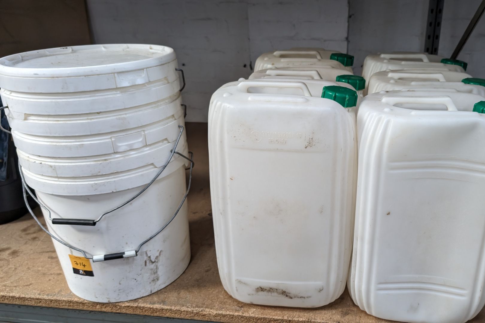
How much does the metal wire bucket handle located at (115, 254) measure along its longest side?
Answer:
310 mm
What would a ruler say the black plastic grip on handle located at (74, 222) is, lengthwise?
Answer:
84 mm
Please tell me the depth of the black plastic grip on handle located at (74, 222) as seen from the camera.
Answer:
948 mm
